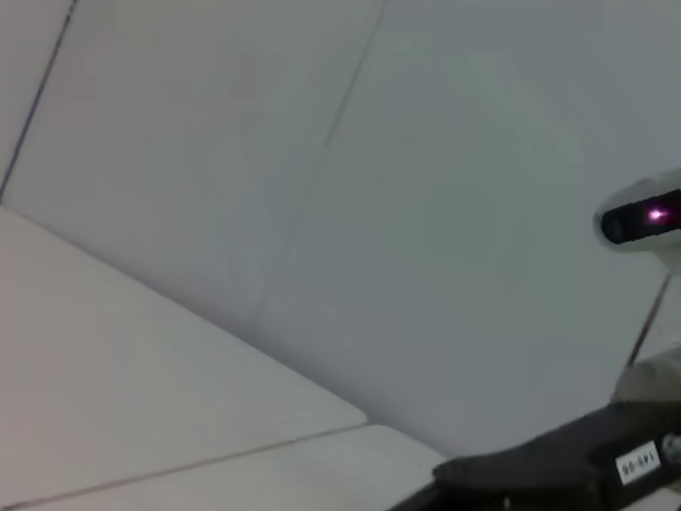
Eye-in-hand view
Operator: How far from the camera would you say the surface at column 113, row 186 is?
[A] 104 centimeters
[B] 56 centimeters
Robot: A
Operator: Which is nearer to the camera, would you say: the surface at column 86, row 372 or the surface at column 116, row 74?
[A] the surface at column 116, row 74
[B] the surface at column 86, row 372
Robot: B
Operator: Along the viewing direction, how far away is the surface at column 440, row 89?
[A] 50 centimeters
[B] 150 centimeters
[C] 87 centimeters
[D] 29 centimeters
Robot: C
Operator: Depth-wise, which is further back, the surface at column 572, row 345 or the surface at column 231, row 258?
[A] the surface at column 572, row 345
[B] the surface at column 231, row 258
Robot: B
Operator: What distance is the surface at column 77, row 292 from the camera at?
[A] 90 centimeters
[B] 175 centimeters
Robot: A
